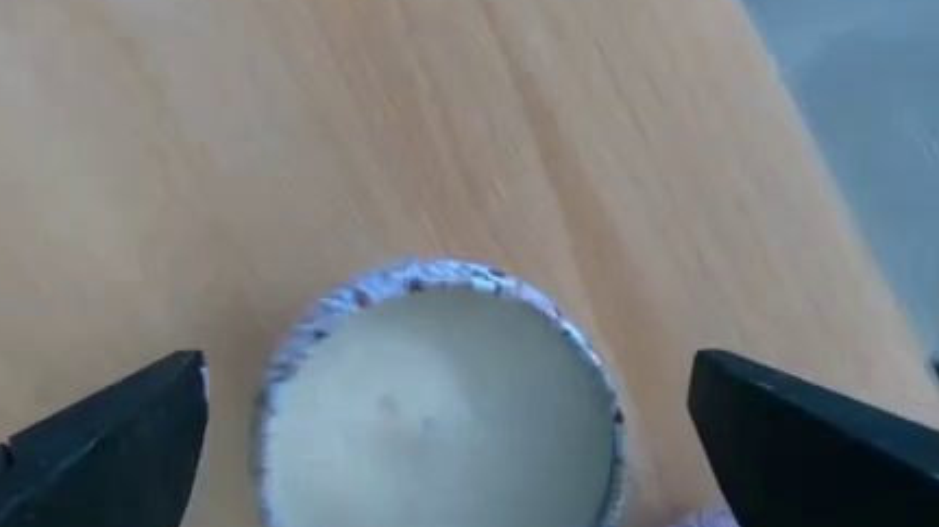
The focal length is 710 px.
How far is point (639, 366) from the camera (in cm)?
14.7
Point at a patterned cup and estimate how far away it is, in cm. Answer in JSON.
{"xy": [443, 425], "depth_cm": 11.3}
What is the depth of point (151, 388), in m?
0.09
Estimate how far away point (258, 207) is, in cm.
13.9
